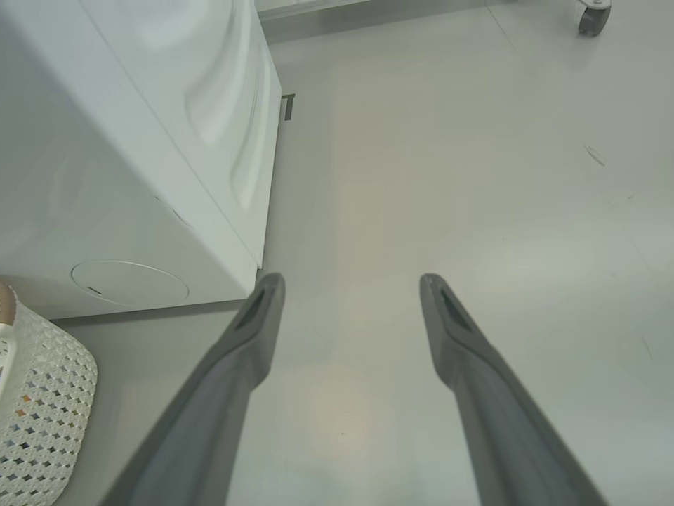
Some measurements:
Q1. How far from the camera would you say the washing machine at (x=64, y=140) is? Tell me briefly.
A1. About 22.2 cm from the camera.

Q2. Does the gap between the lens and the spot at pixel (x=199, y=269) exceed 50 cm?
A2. No

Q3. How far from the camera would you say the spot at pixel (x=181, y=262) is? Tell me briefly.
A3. Depth: 34.0 cm.

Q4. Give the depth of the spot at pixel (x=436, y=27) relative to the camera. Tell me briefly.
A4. About 84.1 cm.

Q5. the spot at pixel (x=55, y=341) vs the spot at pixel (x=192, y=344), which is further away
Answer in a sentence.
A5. I'd go with the spot at pixel (x=192, y=344).

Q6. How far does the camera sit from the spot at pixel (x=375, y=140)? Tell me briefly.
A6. 61.8 cm.

